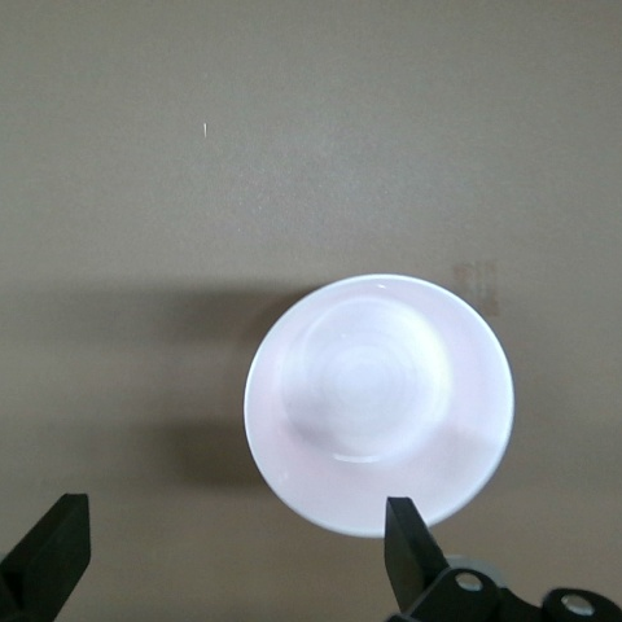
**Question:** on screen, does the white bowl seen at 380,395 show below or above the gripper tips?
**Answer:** Above.

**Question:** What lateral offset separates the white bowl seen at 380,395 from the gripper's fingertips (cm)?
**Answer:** 6.8 centimeters to the right.

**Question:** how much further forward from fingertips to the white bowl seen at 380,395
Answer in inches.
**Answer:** About 4.1 inches.

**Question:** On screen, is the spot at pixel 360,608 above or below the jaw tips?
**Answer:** Below.

